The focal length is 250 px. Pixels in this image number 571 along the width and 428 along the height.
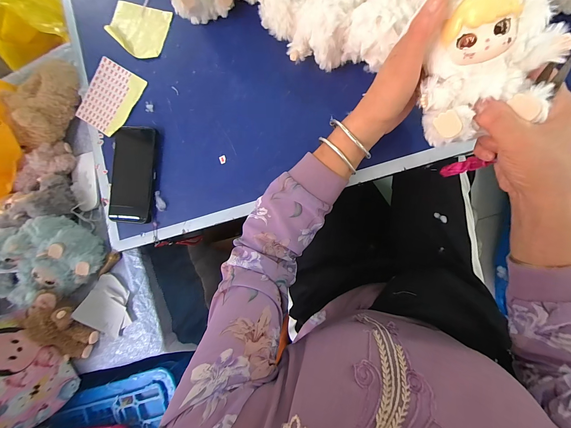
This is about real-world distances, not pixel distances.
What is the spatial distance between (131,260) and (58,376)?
22.9 cm

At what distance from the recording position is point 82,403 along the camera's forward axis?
0.465 metres

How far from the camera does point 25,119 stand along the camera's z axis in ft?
1.414

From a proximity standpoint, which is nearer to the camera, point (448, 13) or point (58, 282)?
point (448, 13)

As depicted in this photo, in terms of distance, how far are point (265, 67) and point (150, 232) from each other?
1.100 ft

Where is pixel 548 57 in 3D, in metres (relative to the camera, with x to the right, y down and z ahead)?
(0.227, -0.135, 0.216)

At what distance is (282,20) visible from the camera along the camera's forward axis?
34.6 centimetres

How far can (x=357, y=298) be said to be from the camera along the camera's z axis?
1.419 ft

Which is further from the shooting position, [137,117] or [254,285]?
[137,117]

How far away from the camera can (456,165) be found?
344 millimetres

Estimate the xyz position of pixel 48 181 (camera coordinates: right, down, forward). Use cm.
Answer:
(-44.6, -6.2, 47.2)

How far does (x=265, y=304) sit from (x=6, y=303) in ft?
1.931

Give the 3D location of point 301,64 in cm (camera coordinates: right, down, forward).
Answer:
(2.5, -22.8, 38.1)

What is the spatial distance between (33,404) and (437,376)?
23.69 inches

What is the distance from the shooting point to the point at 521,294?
11.35 inches

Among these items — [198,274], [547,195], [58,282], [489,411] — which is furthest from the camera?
[198,274]

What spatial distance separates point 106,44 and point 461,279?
0.759m

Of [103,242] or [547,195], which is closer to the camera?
[547,195]

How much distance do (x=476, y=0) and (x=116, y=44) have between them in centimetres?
55.1

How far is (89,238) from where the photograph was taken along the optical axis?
459mm

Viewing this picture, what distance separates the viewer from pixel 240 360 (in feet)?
0.784

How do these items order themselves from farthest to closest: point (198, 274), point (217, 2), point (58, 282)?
1. point (198, 274)
2. point (58, 282)
3. point (217, 2)

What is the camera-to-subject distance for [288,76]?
0.392m
